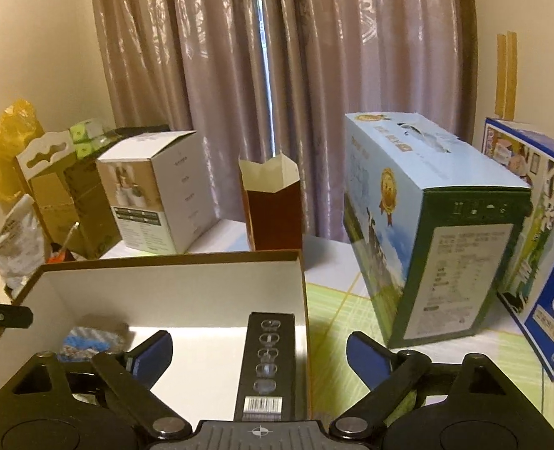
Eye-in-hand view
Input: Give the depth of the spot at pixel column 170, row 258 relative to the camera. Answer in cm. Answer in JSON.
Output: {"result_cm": 31.2}
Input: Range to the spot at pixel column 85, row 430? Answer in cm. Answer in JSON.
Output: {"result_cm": 4.3}
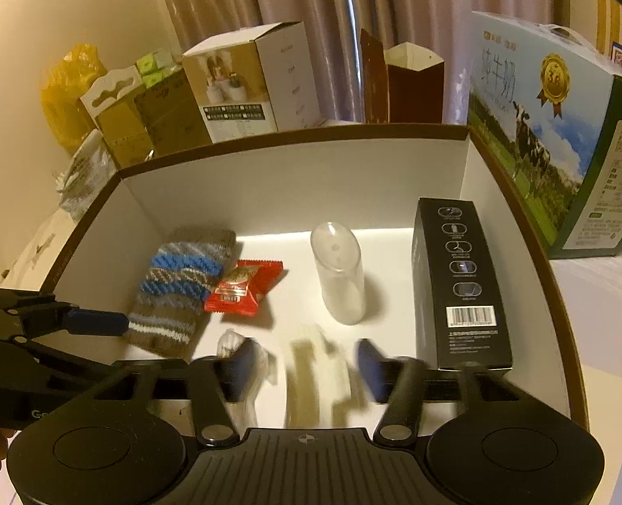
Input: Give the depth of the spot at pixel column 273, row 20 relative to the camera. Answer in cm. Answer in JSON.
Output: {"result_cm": 104.4}
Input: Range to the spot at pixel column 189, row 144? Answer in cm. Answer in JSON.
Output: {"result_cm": 105.6}
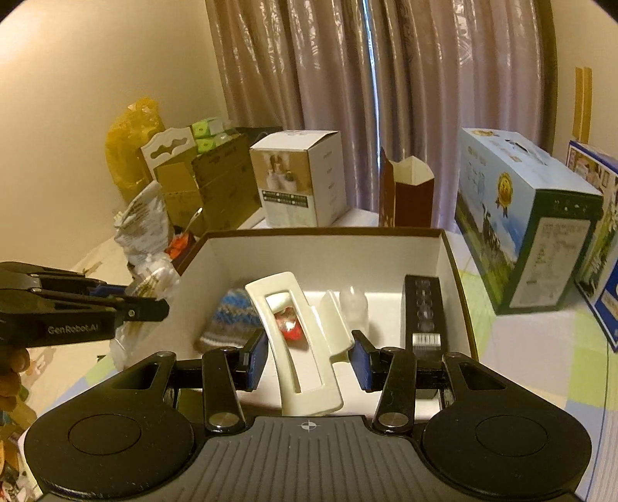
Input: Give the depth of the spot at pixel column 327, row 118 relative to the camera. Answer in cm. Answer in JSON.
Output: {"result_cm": 136.1}
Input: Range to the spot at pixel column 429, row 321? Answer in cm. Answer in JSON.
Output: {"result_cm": 27.6}
